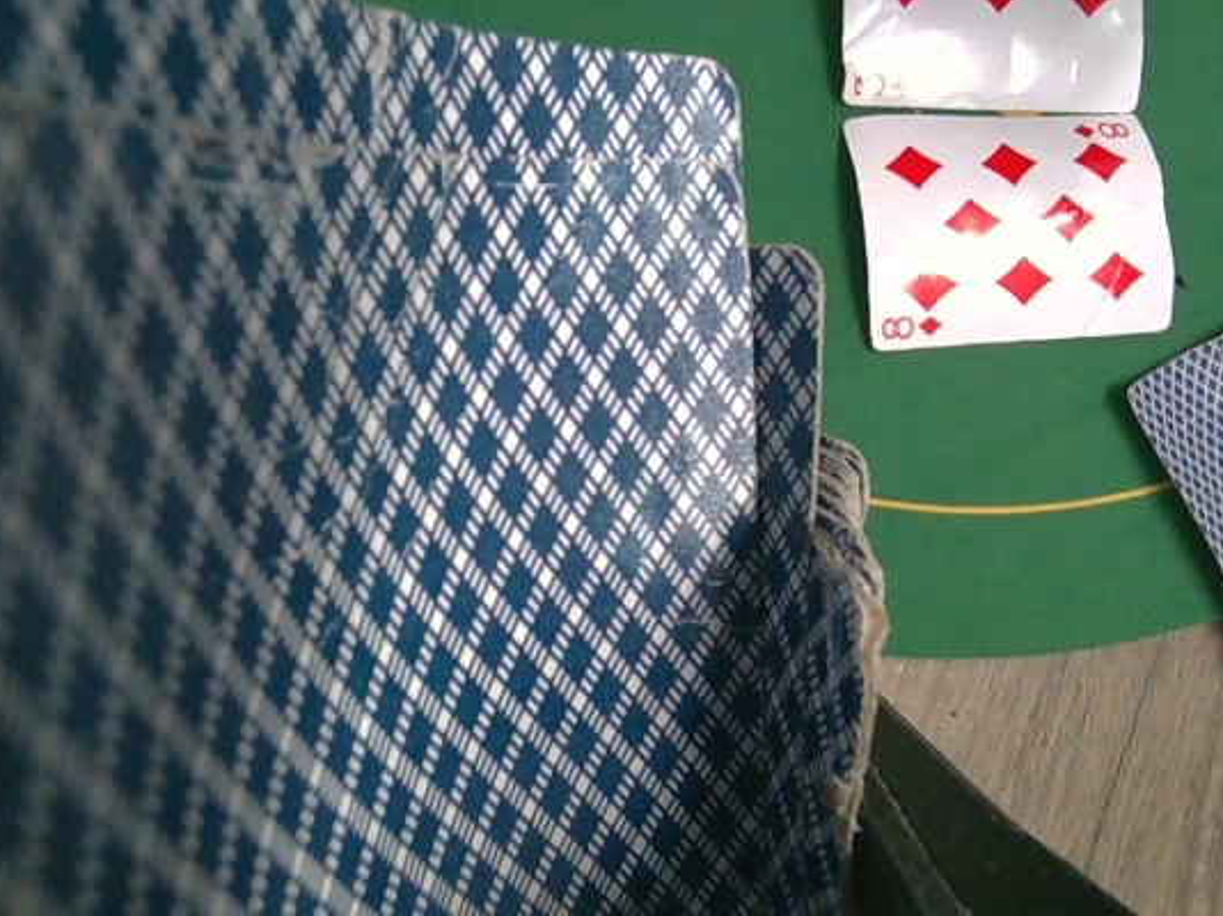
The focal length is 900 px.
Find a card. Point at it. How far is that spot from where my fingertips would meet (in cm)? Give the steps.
Where the fingertips would meet: at (621, 701), depth ≈ 9.5 cm
Card: at (1015, 230), depth ≈ 22.7 cm
Ahead = object depth - fingertip depth = 22.7 - 9.5 = 13.2 cm
Right of the fingertips ≈ 10.1 cm
Down from the fingertips ≈ -7.1 cm
Straight-line distance = sqrt(ahead^2 + right^2 + down^2) = sqrt(13.2^2 + 10.1^2 + (-7.1)^2) = 18.1 cm
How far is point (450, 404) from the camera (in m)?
0.05
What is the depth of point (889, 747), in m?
0.06
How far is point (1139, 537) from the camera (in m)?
0.23
